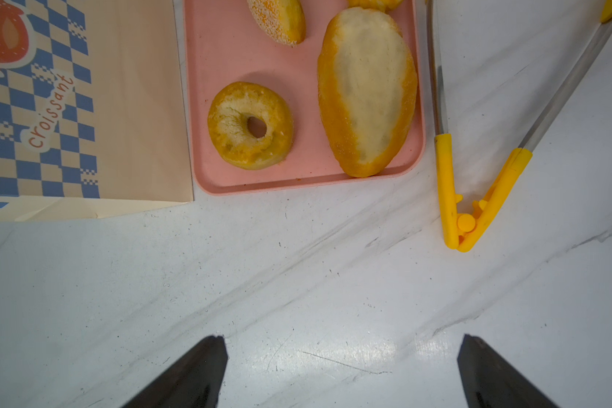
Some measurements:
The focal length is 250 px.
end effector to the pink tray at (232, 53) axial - 283 millimetres.
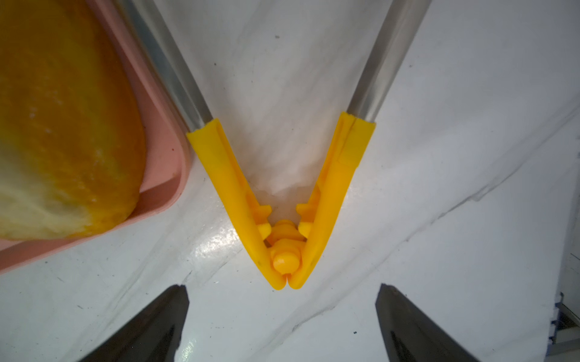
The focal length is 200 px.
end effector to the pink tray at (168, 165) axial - 45 millimetres.
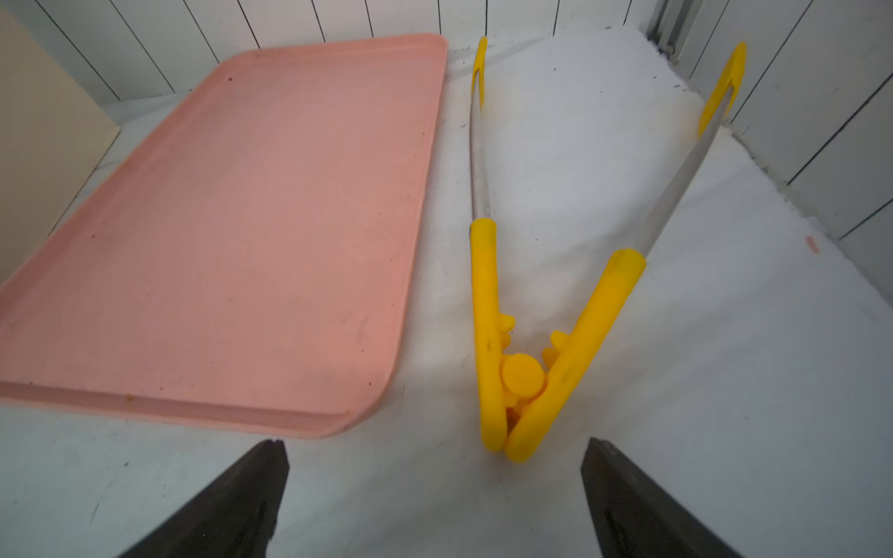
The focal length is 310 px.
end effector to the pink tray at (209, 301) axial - 98 millimetres.
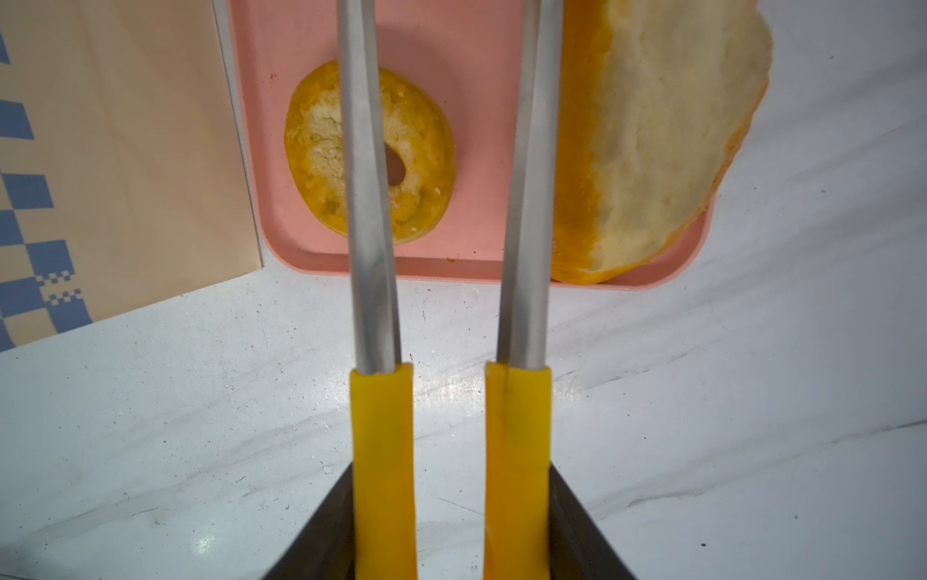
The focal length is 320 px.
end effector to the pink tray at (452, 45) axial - 154 millimetres.
